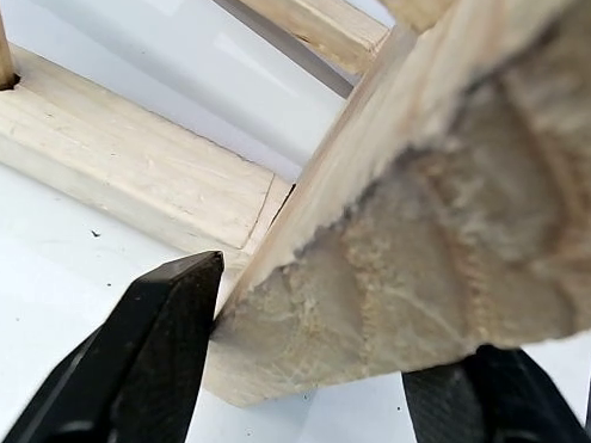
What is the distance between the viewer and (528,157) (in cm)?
3.2

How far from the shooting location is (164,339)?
0.065 m

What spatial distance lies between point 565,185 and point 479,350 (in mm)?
37

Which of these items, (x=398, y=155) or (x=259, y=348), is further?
(x=259, y=348)

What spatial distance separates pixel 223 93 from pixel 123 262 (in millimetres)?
113

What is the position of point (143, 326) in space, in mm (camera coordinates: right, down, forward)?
(-25, 18, 61)

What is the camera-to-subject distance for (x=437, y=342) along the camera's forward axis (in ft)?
0.179

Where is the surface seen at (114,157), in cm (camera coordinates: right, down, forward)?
(-6.1, -2.2, 12.6)

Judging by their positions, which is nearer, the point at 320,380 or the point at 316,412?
the point at 320,380

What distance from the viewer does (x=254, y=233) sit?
13.2 centimetres

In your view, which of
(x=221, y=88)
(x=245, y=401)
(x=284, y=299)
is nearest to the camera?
(x=284, y=299)

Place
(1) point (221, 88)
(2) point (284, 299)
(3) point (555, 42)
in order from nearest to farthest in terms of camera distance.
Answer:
(3) point (555, 42) → (2) point (284, 299) → (1) point (221, 88)

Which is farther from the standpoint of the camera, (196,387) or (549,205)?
(196,387)

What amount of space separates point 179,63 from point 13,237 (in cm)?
12.3

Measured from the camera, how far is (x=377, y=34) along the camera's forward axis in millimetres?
243

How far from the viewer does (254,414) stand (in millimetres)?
128

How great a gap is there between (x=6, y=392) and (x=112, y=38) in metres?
0.170

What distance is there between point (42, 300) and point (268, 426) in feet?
0.292

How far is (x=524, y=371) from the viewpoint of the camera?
56mm

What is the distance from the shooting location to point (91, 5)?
8.01 inches

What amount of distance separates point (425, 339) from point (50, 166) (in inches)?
5.10

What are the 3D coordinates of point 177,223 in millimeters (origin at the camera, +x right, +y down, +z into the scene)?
(-41, 1, 126)

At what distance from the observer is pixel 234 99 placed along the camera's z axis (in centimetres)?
20.8
